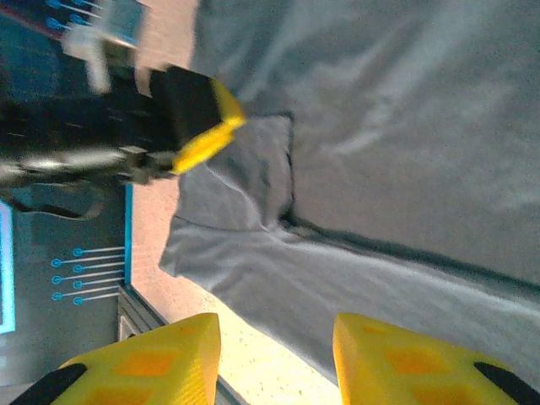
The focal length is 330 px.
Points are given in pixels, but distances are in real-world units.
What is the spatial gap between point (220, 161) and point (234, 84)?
90 millimetres

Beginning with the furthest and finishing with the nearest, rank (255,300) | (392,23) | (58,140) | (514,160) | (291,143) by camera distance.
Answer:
(255,300) > (291,143) > (392,23) > (58,140) > (514,160)

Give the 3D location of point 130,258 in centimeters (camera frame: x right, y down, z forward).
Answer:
(-31.1, 11.6, 72.7)

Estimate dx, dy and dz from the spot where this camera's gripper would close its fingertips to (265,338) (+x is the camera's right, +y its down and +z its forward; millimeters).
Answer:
(-8, 108, 260)

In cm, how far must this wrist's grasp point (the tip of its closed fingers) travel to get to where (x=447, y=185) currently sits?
16.4

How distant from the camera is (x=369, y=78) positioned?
0.244 metres

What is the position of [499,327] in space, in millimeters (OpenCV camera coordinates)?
(130, 70, 186)

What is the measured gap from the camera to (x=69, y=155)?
0.684 feet

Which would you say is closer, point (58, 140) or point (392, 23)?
point (58, 140)

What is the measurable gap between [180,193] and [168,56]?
22.5 centimetres

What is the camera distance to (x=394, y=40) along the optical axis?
0.749 feet

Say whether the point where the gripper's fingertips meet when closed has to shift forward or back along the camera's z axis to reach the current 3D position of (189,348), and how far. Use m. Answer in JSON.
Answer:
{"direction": "back", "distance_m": 0.024}

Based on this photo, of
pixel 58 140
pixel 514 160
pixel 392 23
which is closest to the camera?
pixel 514 160

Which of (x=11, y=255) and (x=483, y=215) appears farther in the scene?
(x=11, y=255)

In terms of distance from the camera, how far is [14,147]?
193 millimetres

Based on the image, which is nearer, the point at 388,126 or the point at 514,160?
the point at 514,160

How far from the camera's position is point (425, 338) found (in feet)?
0.236

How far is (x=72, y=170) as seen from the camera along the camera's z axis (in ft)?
0.710

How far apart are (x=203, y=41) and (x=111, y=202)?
44.5cm

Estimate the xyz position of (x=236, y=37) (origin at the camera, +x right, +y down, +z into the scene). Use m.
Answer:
(-0.040, -0.193, 0.376)

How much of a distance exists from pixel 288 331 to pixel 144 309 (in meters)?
0.418

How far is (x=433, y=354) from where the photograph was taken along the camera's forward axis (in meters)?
0.067

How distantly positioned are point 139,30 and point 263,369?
0.339 meters

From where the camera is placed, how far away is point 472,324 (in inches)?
7.75

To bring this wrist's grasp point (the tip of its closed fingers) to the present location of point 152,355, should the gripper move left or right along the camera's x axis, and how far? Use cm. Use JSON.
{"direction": "left", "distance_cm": 2.7}

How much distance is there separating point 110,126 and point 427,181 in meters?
0.210

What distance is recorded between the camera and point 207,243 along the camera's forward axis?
417 millimetres
